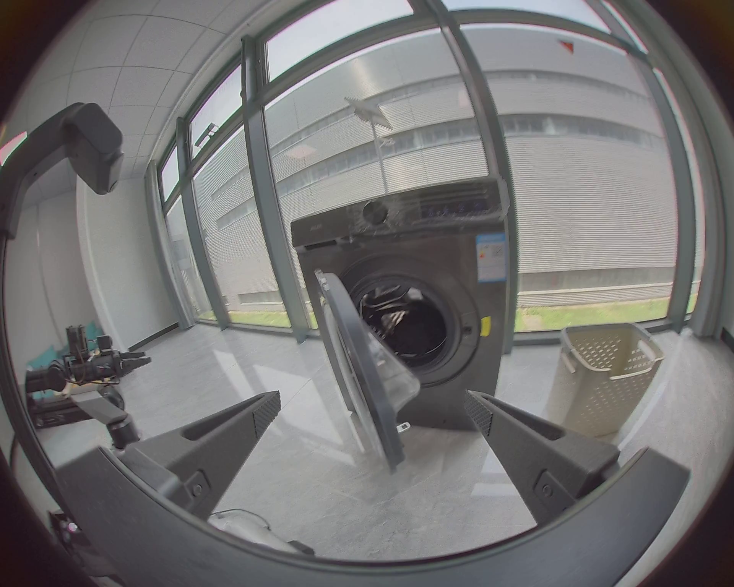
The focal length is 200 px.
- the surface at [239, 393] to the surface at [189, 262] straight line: 2.49 m.
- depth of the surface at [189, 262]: 2.32 m.
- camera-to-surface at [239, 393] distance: 1.03 m.
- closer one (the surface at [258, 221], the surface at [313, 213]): The surface at [313, 213].
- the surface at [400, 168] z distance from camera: 0.98 m.
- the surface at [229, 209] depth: 1.60 m.
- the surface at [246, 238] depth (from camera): 1.62 m.
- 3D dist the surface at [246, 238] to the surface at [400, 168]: 1.45 m.
